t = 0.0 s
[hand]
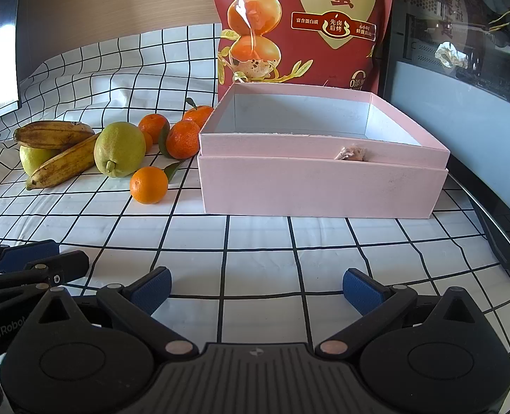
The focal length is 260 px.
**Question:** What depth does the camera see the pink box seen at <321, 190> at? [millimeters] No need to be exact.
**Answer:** 190

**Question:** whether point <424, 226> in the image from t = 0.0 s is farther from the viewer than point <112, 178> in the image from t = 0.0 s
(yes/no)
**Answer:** No

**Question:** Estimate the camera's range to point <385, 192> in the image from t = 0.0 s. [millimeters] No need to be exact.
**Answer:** 190

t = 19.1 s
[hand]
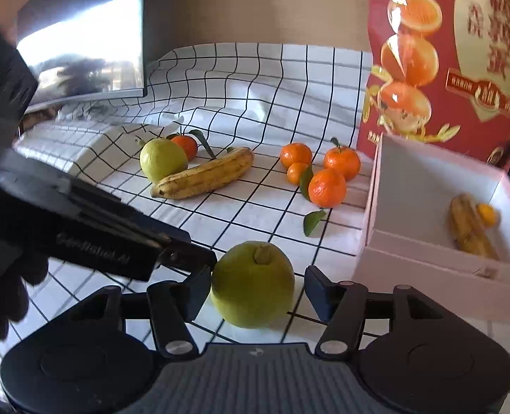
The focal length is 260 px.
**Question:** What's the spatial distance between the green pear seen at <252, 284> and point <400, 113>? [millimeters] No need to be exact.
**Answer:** 307

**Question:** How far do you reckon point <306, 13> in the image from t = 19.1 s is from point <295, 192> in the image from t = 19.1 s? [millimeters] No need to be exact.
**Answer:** 315

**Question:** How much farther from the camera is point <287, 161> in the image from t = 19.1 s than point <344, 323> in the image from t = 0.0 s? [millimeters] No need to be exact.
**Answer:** 205

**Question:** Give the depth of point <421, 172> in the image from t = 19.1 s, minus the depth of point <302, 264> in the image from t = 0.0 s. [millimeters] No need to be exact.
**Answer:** 129

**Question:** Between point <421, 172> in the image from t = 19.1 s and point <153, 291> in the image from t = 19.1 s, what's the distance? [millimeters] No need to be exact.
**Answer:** 339

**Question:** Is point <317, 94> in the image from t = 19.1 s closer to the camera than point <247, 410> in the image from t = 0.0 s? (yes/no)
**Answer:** No

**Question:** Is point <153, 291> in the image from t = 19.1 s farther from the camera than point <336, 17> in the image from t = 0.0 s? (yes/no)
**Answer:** No

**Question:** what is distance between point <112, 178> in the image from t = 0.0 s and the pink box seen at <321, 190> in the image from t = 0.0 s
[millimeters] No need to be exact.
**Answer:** 216

